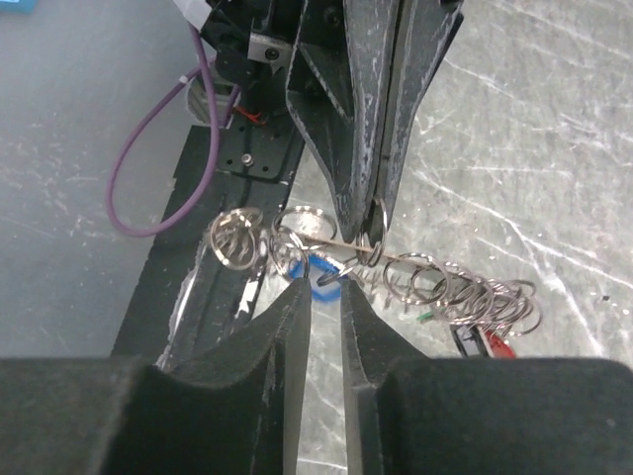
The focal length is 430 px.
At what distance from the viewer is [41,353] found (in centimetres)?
42.3

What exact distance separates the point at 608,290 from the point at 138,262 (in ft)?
1.447

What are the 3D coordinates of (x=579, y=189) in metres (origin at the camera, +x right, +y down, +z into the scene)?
(0.251, -0.046, 0.394)

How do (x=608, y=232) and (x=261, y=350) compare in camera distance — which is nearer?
(x=261, y=350)

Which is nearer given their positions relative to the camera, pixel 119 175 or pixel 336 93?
pixel 336 93

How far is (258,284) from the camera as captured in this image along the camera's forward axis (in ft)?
1.357

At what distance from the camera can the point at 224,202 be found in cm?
44.4

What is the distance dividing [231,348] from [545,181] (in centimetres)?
40.3

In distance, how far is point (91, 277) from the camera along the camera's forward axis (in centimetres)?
44.0

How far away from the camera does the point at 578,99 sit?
0.424 meters

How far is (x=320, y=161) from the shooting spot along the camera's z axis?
0.528 ft

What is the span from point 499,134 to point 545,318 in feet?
0.612

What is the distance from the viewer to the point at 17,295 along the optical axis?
0.447 meters

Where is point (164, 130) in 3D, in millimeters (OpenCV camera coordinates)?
(-167, -119, 483)

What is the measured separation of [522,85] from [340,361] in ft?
1.111

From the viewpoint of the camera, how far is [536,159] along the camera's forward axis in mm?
411

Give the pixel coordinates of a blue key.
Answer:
(327, 280)

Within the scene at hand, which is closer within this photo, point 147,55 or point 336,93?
point 336,93
